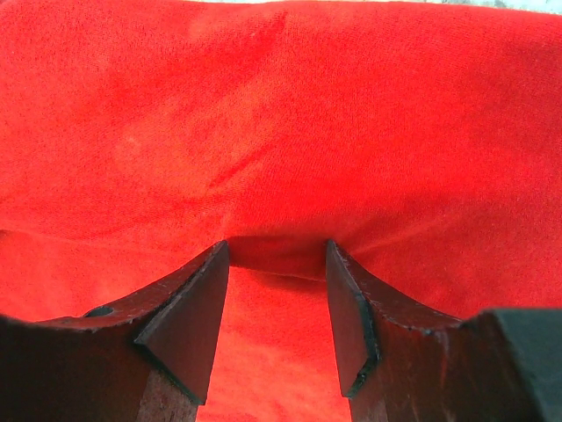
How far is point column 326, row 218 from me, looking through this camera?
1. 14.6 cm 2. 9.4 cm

1

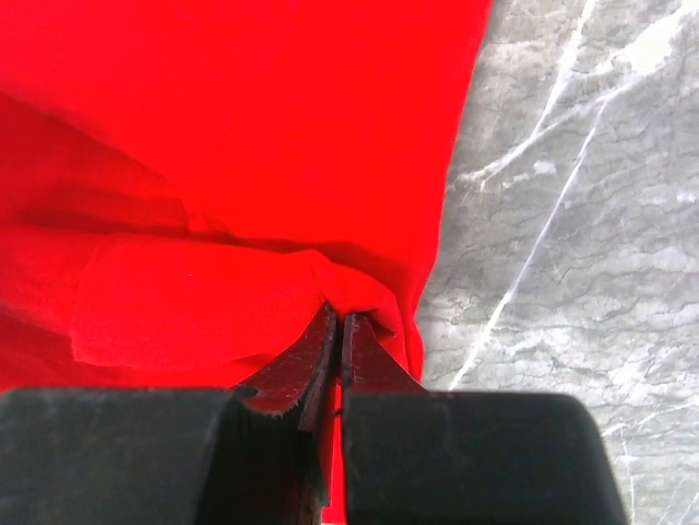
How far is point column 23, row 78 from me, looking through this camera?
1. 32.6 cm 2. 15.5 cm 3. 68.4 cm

2

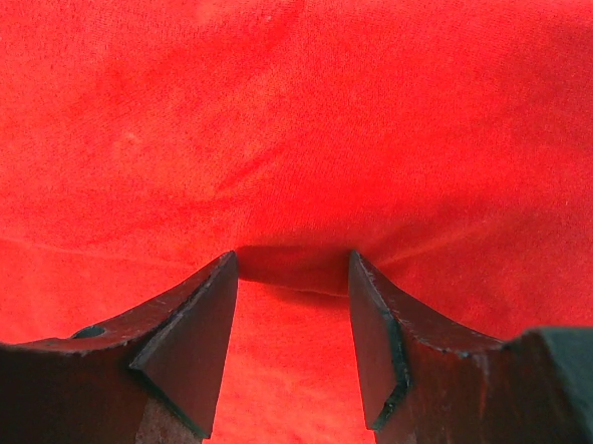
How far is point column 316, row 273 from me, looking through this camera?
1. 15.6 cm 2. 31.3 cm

1

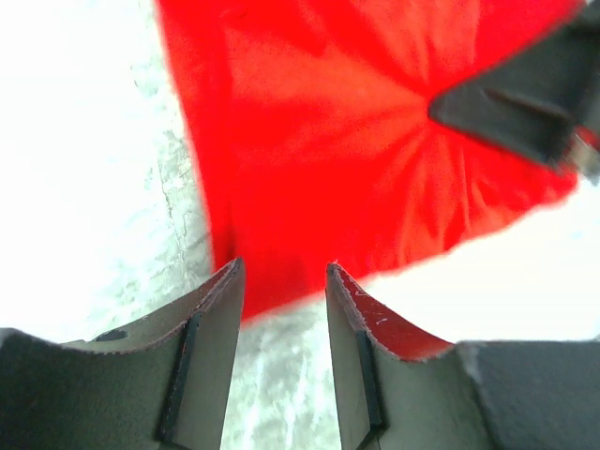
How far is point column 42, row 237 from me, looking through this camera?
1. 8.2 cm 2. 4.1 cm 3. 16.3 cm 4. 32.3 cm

3

